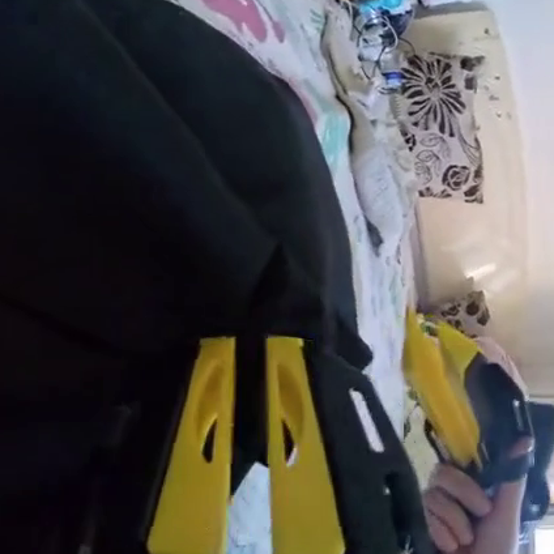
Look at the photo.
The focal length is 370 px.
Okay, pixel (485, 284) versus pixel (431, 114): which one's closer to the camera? pixel (431, 114)
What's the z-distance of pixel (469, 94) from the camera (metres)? 1.42 meters
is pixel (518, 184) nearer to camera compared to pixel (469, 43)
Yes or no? no
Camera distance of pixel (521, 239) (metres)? 1.89 meters
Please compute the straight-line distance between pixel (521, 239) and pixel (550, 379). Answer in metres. 1.02 meters
